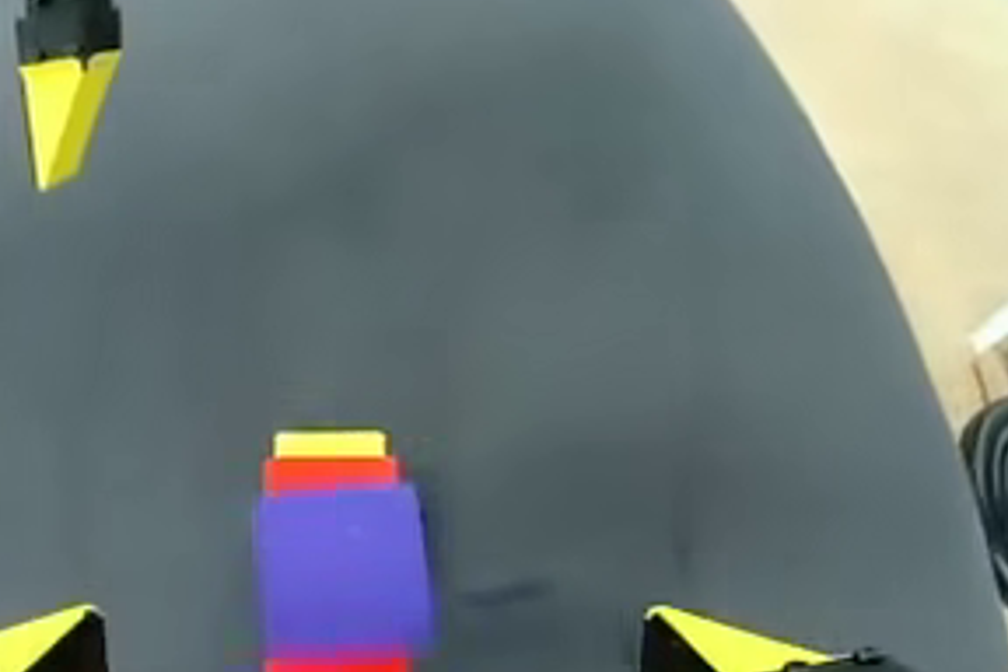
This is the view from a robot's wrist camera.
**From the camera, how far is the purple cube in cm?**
Along the camera's viewing axis, the purple cube is 15.8 cm out.

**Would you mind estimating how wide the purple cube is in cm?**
The real width of the purple cube is roughly 3.6 cm.

